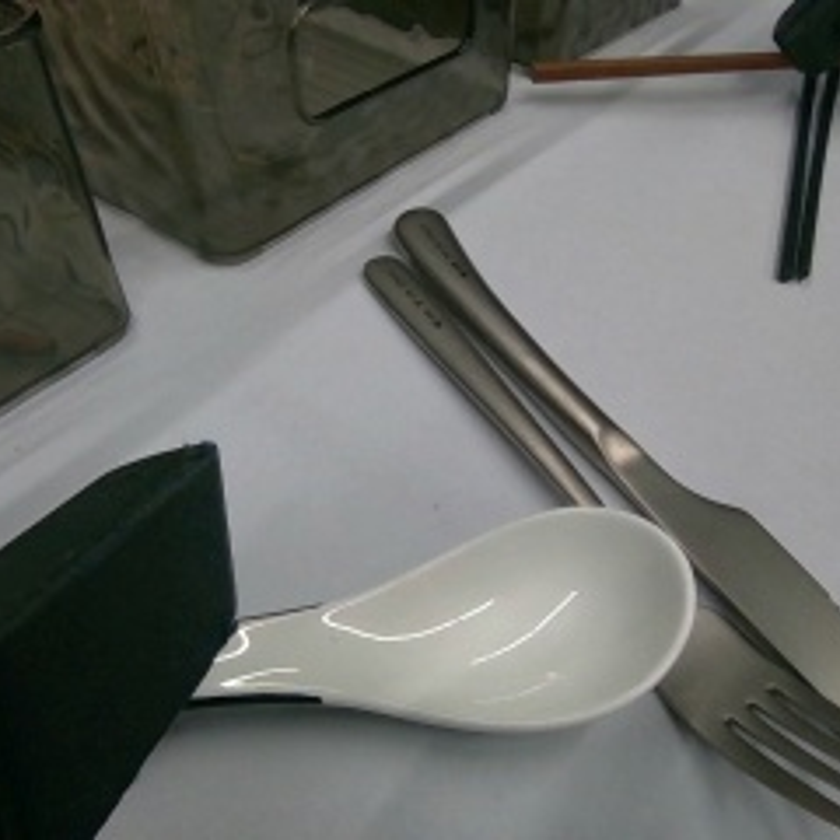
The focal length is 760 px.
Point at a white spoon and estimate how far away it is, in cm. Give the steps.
Location: (523, 635)
Endpoints: (417, 569), (476, 730)
Span in the image = √((476 - 417)² + (730 - 569)²) = 171 px
True span ≈ 3.3 cm
Depth = focal length · true span / span in the image = 760 · 3.3 / 171 = 14.7 cm
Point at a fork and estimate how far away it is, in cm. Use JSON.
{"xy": [736, 691], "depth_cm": 14.7}
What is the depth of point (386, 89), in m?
0.241
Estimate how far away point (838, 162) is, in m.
0.309
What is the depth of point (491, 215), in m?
0.255
